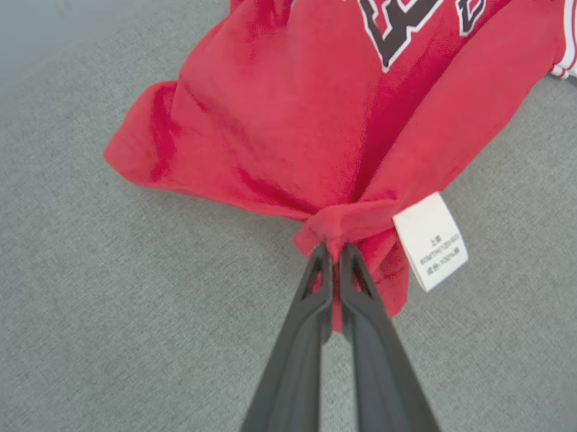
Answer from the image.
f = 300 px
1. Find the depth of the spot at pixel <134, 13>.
Around 25.5 centimeters.
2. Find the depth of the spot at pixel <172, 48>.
Around 23.7 centimeters.
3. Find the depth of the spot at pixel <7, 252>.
Around 20.5 centimeters.
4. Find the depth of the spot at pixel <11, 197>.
Around 21.5 centimeters.
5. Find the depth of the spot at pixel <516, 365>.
Around 17.3 centimeters.
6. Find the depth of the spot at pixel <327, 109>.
Around 14.5 centimeters.
